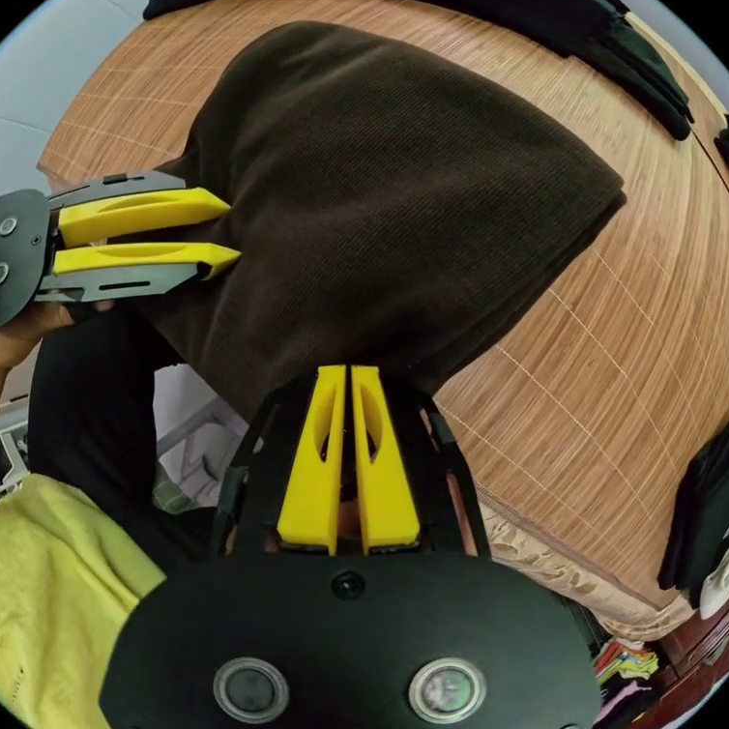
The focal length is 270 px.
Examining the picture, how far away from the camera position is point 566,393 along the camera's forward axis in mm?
206

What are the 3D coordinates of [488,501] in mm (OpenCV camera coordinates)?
(123, 132, 225)

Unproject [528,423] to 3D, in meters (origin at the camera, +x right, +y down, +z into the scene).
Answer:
(0.150, 0.052, 0.214)

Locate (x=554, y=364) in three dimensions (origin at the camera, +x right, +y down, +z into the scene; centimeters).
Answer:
(17.0, -0.2, 20.6)

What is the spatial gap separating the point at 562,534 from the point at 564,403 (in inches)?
6.49

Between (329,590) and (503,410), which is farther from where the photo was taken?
(503,410)

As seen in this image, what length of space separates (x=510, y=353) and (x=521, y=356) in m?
0.011

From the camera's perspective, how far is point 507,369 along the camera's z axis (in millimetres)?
211

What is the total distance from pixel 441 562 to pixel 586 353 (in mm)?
252

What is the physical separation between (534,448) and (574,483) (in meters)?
0.077

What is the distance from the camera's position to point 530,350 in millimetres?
207

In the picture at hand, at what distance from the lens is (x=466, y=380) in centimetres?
21.6

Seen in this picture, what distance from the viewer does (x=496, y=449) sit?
0.219m

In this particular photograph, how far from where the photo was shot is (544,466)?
215mm

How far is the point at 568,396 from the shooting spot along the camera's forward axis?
0.206 m

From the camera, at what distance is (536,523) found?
0.222 m

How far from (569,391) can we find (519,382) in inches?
2.22

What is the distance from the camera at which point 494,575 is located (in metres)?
0.041

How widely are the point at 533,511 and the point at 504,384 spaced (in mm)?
146
